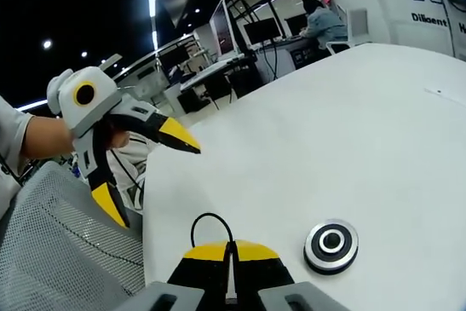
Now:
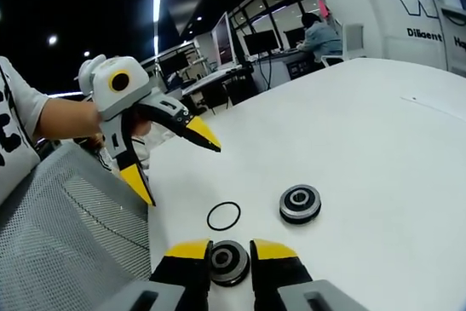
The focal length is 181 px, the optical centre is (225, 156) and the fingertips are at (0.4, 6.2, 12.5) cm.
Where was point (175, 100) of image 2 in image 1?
[147, 105]
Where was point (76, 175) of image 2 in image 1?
[58, 200]
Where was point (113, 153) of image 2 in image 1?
[85, 173]
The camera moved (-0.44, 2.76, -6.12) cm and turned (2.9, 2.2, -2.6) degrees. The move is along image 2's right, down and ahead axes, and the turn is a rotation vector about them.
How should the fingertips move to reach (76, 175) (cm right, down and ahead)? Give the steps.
Match in image 1: (58, 200)
Lens distortion: too large to triangulate
Depth by eye ≈ 21.2 cm
Right of the camera ≈ -23.7 cm
Down from the camera ≈ 3.1 cm
From the fingertips = (right, down, depth) − fingertips = (-23.7, 3.1, 21.2) − (0.4, 6.2, 12.5) = (-24.1, -3.1, 8.7) cm
Between the fingers? no
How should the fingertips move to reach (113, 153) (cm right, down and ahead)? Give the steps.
Match in image 1: (85, 173)
Lens distortion: too large to triangulate
Depth by eye ≈ 17.7 cm
Right of the camera ≈ -12.7 cm
Down from the camera ≈ -0.3 cm
From the fingertips = (right, down, depth) − fingertips = (-12.7, -0.3, 17.7) − (0.4, 6.2, 12.5) = (-13.1, -6.5, 5.2) cm
Between the fingers? no
